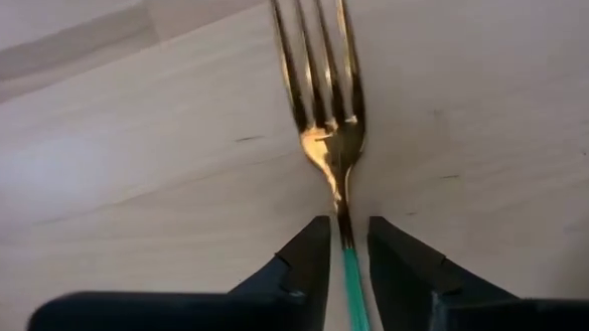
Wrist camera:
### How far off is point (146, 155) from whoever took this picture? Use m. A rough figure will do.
About 0.12 m

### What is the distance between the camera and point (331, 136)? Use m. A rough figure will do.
About 0.10 m

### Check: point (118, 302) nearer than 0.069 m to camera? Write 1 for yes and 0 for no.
1

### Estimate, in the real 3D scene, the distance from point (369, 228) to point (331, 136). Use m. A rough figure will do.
About 0.03 m

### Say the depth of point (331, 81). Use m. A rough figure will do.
About 0.10 m

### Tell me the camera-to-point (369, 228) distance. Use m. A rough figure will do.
About 0.10 m

